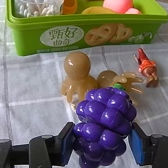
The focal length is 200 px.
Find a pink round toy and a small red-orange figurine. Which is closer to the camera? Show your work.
Pink round toy: at (118, 3), depth ≈ 33.3 cm
Small red-orange figurine: at (146, 69), depth ≈ 28.2 cm
Compare the depths: 28.2 < 33.3
Closer: small red-orange figurine
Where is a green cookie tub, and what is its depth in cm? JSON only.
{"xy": [88, 34], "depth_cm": 27.6}
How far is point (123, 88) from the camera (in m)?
0.217
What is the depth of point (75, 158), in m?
0.193
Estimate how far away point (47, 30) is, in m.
0.241
